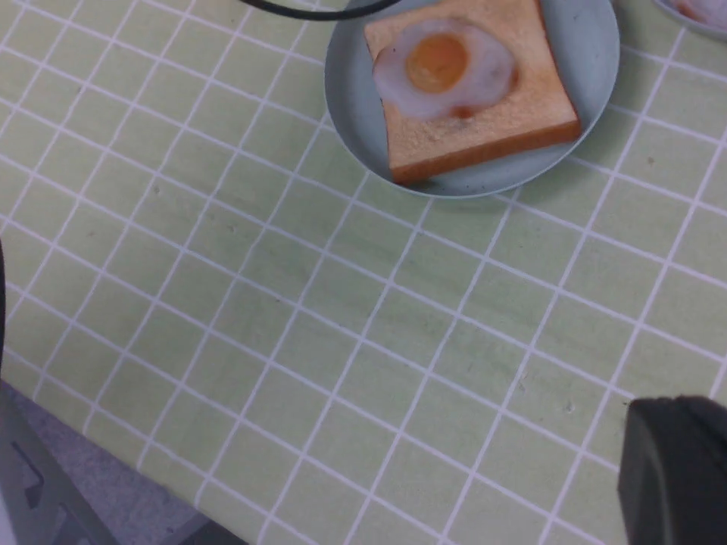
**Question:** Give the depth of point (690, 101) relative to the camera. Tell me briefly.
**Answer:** Close to 40.4 cm.

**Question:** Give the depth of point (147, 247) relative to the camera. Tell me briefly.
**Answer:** Close to 49.1 cm.

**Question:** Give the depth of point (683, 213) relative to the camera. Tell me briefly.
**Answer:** Close to 38.9 cm.

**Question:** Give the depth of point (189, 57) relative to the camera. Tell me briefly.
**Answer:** Close to 52.3 cm.

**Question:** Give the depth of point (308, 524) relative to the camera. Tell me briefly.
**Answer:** Close to 40.9 cm.

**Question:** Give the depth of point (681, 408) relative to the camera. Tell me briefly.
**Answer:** Close to 10.0 cm.

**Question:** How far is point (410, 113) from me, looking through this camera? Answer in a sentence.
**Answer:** The camera is 42.9 cm from point (410, 113).

